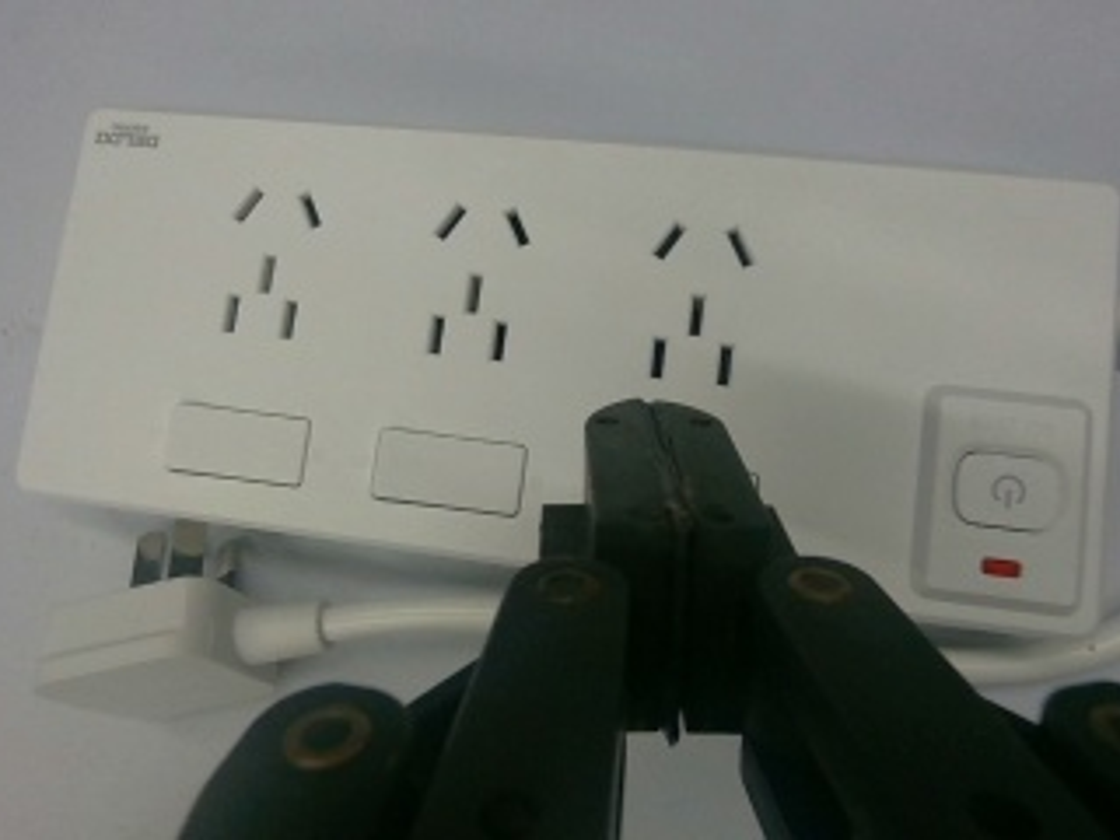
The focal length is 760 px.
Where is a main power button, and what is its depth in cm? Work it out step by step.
Position in the image: (1006, 495)
Opposite edges: (958, 486), (1062, 497)
Apparent span = √((1062 − 958)² + (497 − 486)²) = 105 px
Real span ≈ 1.8 cm
Depth = focal length × real span / apparent span = 760 × 1.8 / 105 = 13.0 cm
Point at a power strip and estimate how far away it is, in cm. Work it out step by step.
Position in the image: (362, 306)
Opposite edges: (52, 318), (1108, 414)
Apparent span = √((1108 − 52)² + (414 − 318)²) = 1060 px
Real span ≈ 21.0 cm
Depth = focal length × real span / apparent span = 760 × 21.0 / 1060 = 15.1 cm
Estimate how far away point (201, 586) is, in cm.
14.7
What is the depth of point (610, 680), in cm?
6.0
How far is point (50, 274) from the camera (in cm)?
19.1
